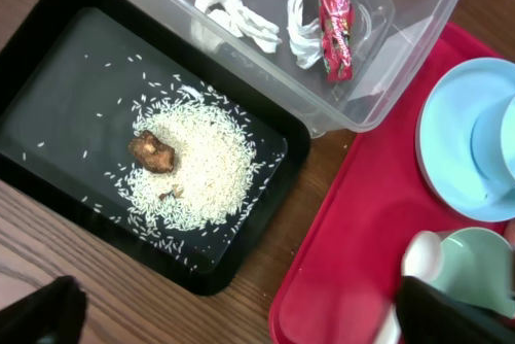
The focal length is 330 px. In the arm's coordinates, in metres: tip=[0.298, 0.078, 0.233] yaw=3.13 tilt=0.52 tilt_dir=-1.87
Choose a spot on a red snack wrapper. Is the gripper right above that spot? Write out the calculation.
Red snack wrapper: at (337, 10)
Where the gripper would land: (200, 218)
Offset right in the picture ≈ 0.129 m
Offset up in the picture ≈ 0.207 m
Picture right, in the arm's axes = (cos(yaw), sin(yaw)) = (cos(3.13), sin(3.13)) = (-1.000, 0.012)
Picture up, in the arm's axes = (-sin(yaw), cos(yaw)) = (-0.012, -1.000)
Move = offset right · picture right + offset up · picture up = 0.129 · (-1.000, 0.012) + 0.207 · (-0.012, -1.000) = (-0.131, -0.205) m
New position = tip + move = (0.298, 0.078) + (-0.131, -0.205) = (0.167, -0.127) m
Distance to move = √((-0.131)² + (-0.205)²) = 0.243 m
Lined up (within 0.02 m)? 0.243 ≥ 0.02, so no
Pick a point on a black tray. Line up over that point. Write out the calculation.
Black tray: at (40, 94)
Where the gripper would land: (200, 218)
Offset right in the picture ≈ -0.152 m
Offset up in the picture ≈ 0.116 m
Picture right, in the arm's axes = (cos(yaw), sin(yaw)) = (cos(3.13), sin(3.13)) = (-1.000, 0.012)
Picture up, in the arm's axes = (-sin(yaw), cos(yaw)) = (-0.012, -1.000)
Move = offset right · picture right + offset up · picture up = -0.152 · (-1.000, 0.012) + 0.116 · (-0.012, -1.000) = (0.151, -0.118) m
New position = tip + move = (0.298, 0.078) + (0.151, -0.118) = (0.449, -0.040) m
Distance to move = √(0.151² + (-0.118)²) = 0.192 m
Already lined up (within 0.02 m)? 0.192 ≥ 0.02, so no
